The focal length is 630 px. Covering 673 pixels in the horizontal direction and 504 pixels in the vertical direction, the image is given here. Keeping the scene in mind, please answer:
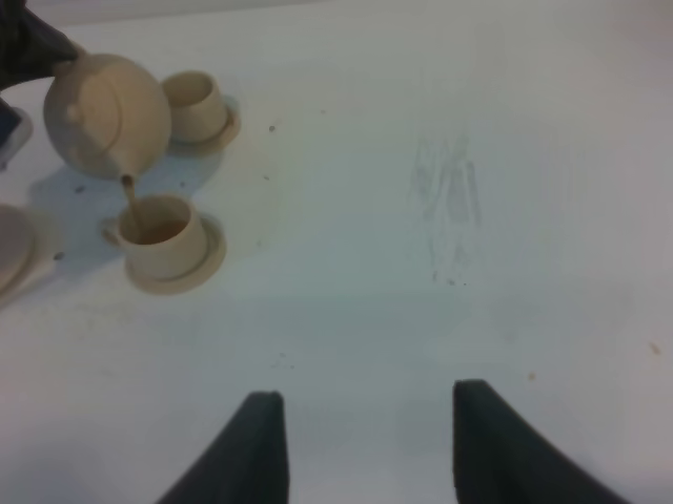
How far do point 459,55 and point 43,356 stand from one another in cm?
38.5

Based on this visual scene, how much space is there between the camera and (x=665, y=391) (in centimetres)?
32.1

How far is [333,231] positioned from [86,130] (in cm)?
15.9

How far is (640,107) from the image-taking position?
0.462 m

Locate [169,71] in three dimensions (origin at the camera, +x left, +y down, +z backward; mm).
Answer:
(143, -160, -553)

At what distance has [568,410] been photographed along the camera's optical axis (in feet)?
1.045

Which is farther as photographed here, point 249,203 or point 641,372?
point 249,203

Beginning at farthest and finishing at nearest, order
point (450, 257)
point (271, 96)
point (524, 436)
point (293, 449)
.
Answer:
point (271, 96) > point (450, 257) > point (293, 449) > point (524, 436)

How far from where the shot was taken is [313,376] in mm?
346

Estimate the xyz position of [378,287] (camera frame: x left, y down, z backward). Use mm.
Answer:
(-26, 19, -381)

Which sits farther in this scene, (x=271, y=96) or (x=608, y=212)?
(x=271, y=96)

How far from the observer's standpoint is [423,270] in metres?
0.386

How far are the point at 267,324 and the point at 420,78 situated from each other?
25.6cm

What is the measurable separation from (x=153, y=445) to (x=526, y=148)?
309 millimetres

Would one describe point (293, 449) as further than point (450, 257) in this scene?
No

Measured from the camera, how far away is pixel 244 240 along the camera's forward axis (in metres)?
0.416

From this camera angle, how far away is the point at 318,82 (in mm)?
523

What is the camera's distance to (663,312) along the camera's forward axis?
350 millimetres

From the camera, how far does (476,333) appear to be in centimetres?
35.3

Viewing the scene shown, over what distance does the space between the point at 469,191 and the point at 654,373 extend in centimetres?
16.0

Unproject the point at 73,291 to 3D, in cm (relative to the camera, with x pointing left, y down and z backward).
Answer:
(16.5, 2.2, -40.3)

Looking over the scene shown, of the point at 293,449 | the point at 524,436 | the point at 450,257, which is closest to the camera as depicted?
the point at 524,436

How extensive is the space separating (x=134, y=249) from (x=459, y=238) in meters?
0.197
